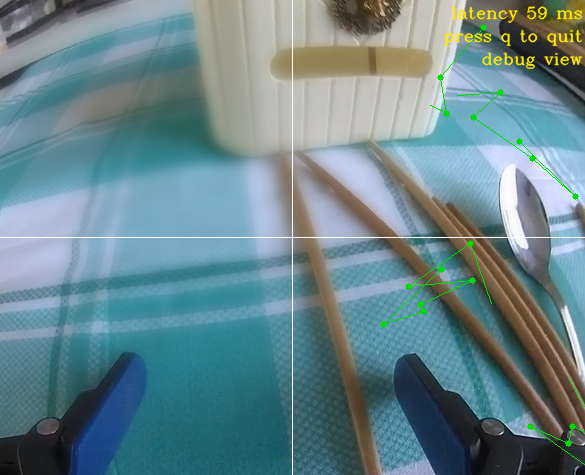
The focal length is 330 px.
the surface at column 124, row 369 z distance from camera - 9 cm.
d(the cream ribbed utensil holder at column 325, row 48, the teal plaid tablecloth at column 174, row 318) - 15 cm.
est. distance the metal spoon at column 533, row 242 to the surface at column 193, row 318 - 18 cm.
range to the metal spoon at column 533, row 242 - 15 cm.
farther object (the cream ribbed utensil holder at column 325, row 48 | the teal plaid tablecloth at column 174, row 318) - The cream ribbed utensil holder.
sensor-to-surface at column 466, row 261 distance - 15 cm.
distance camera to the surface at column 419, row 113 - 20 cm.
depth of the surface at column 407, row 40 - 15 cm.
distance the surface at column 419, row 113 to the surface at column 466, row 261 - 10 cm.
